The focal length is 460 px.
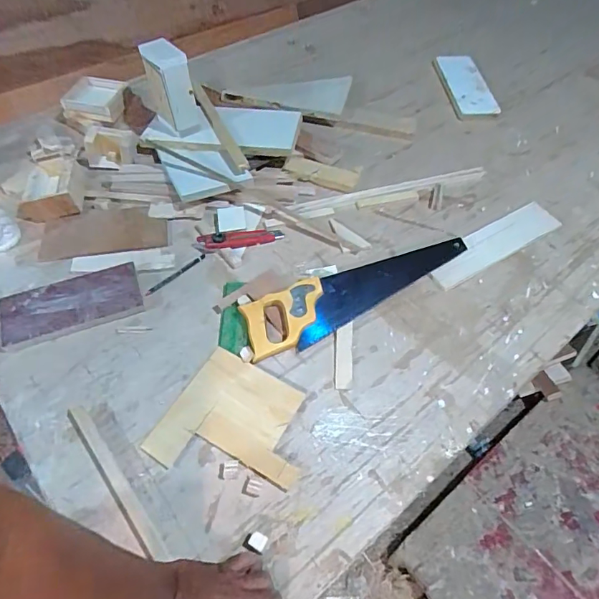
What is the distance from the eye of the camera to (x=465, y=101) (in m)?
1.091

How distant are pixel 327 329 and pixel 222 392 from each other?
0.185 metres

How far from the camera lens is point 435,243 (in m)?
0.821

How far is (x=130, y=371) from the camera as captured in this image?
698 mm

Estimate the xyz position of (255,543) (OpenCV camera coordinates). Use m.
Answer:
(-0.051, 0.284, 0.544)

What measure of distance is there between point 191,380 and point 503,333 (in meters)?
0.489

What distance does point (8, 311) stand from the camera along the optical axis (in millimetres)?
733

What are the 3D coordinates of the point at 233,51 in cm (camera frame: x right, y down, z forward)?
(-19.1, -72.3, 131.4)

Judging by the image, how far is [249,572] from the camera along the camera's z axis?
513mm

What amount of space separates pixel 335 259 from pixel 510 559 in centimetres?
82.9

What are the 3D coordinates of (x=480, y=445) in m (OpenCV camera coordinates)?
(0.508, 0.409, 1.294)

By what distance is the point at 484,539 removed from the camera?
108.3cm

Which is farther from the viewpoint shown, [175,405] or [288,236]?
[288,236]

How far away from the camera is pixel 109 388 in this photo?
678 mm

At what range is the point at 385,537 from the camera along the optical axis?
118.2cm

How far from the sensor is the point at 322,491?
0.592 metres

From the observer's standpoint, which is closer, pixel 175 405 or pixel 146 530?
pixel 146 530

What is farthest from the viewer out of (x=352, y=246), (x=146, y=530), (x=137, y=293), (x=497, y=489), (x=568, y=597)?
(x=497, y=489)

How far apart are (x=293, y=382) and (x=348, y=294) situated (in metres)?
0.172

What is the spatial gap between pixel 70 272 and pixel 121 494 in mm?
389

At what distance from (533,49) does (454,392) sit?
1.171 meters

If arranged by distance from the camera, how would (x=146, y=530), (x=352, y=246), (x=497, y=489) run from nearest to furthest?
1. (x=146, y=530)
2. (x=352, y=246)
3. (x=497, y=489)

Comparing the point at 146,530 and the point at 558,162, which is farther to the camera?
the point at 558,162
